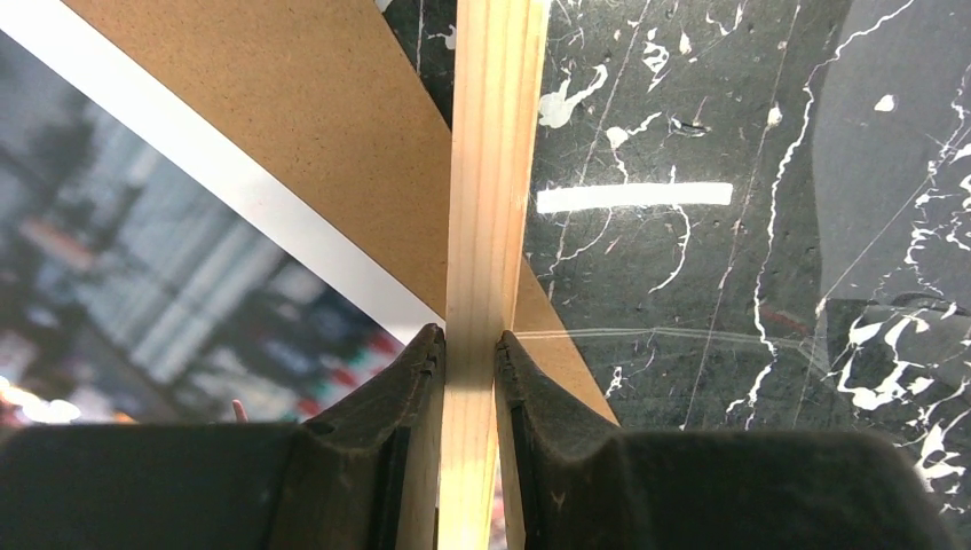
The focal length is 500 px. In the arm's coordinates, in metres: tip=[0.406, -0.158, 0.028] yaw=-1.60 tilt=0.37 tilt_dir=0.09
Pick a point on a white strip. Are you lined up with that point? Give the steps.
White strip: at (48, 29)
Going straight down, the gripper lands at: (468, 338)
Error right in the image ≈ -0.103 m
Error up in the image ≈ 0.083 m
Image right, in the arm's axes = (cos(yaw), sin(yaw)) = (cos(-1.60), sin(-1.60)) = (-0.029, -1.000)
Image up, in the arm's axes = (-sin(yaw), cos(yaw)) = (1.000, -0.029)
Move = error right * image right + error up * image up = -0.103 * (-0.029, -1.000) + 0.083 * (1.000, -0.029) = (0.086, 0.101) m
Goal = tip + move = (0.406, -0.158) + (0.086, 0.101) = (0.492, -0.057) m
Distance to move = sqrt(0.086^2 + 0.101^2) = 0.133 m
Lined up (within 0.02 m)? 0.133 >= 0.02, so no
